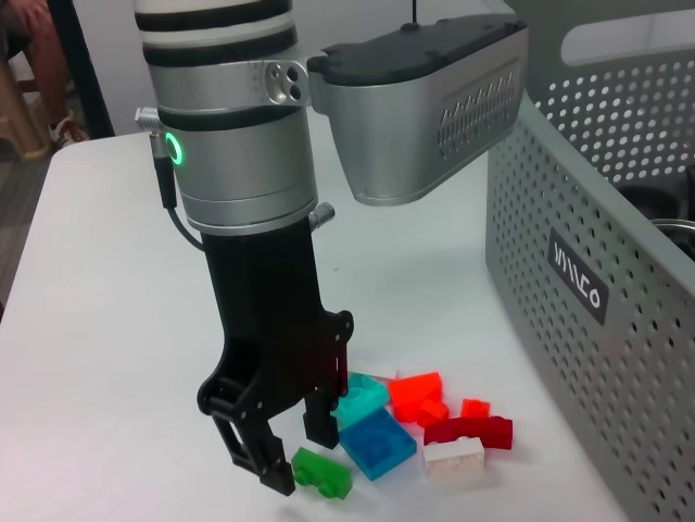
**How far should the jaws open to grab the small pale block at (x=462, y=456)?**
1.6 centimetres

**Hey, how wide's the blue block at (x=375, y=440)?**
3.2 centimetres

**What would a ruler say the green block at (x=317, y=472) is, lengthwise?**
3.4 centimetres

